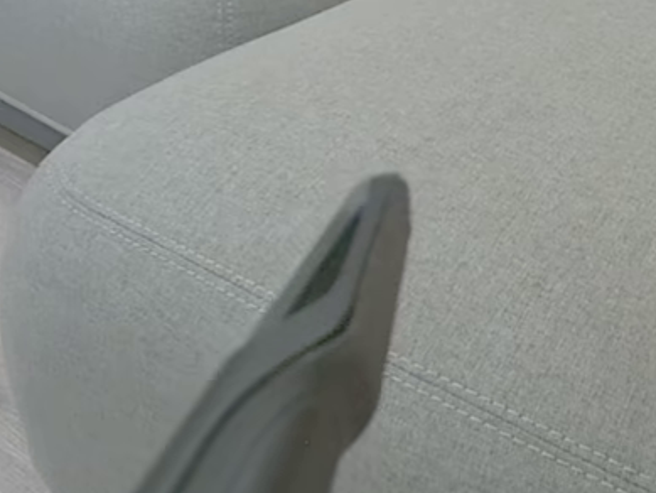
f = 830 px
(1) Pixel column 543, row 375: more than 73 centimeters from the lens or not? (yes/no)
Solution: No
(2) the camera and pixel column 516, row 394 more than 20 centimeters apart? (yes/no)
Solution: Yes
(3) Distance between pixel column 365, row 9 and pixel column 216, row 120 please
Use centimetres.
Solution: About 17.2 centimeters
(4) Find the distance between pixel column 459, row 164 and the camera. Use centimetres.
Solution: About 44.1 centimeters
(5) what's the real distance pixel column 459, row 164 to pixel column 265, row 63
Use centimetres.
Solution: About 17.3 centimeters
